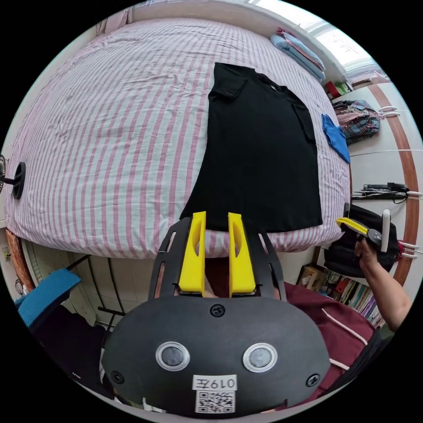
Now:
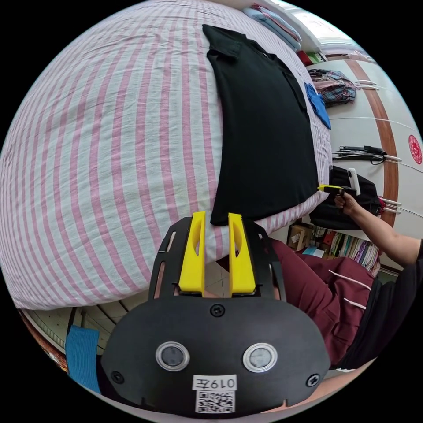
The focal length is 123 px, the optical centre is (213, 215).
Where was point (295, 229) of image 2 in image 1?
[308, 271]
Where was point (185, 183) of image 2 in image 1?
[169, 189]
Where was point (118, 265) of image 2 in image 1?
[115, 226]
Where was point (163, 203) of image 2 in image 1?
[152, 198]
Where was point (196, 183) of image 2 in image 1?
[176, 190]
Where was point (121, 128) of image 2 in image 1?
[140, 149]
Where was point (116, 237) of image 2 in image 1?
[121, 209]
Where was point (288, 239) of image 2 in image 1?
[298, 281]
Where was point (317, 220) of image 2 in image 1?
[331, 263]
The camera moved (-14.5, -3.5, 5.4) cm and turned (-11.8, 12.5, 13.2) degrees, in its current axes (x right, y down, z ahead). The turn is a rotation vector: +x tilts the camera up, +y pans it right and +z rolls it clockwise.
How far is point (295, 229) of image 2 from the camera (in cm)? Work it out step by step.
Same point in image 1: (308, 271)
Lens distortion: too large to triangulate
Depth by eye ≈ 164.3 cm
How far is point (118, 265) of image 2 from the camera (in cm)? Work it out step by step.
Same point in image 1: (115, 226)
Lens distortion: too large to triangulate
Depth by eye ≈ 15.3 cm
